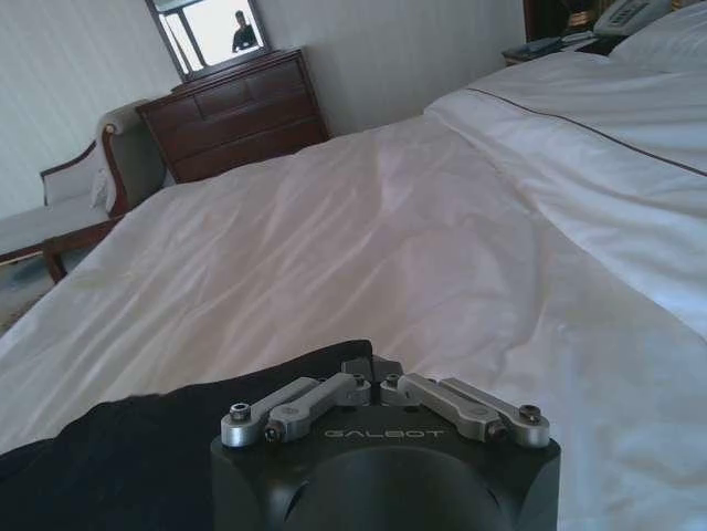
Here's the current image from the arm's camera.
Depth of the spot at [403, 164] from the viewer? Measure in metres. Maybe 1.032 m.
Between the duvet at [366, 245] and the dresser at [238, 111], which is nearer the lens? the duvet
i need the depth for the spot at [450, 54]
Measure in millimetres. It's 3076 mm away.
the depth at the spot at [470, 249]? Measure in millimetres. 659 mm.
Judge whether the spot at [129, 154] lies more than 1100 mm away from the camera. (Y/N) Y
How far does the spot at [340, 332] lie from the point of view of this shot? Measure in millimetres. Close to 589 mm.
